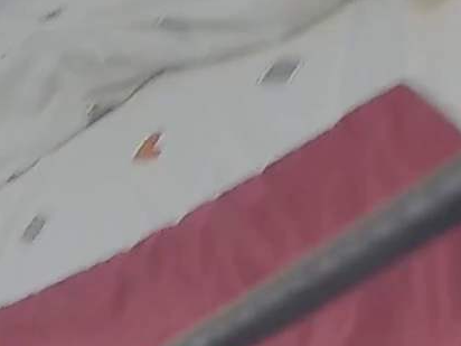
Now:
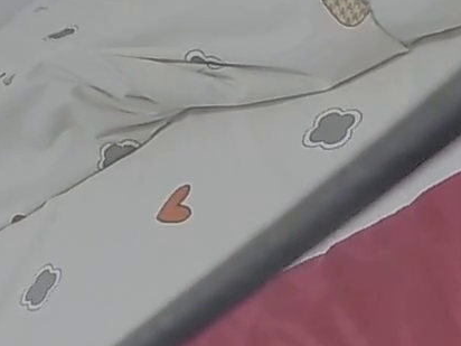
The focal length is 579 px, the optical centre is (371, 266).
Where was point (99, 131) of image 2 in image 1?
[83, 93]
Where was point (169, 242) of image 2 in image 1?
[144, 178]
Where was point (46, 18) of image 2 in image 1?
[35, 3]
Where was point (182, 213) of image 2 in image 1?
[155, 153]
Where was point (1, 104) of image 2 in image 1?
out of view
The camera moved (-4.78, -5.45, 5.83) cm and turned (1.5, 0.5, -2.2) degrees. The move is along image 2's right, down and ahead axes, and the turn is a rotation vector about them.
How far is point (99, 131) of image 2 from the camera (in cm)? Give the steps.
Match in image 1: (83, 93)
Lens distortion: too large to triangulate
Depth by eye ≈ 52.0 cm
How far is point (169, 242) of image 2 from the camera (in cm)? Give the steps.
Match in image 1: (144, 178)
Lens distortion: too large to triangulate
Depth by eye ≈ 42.5 cm
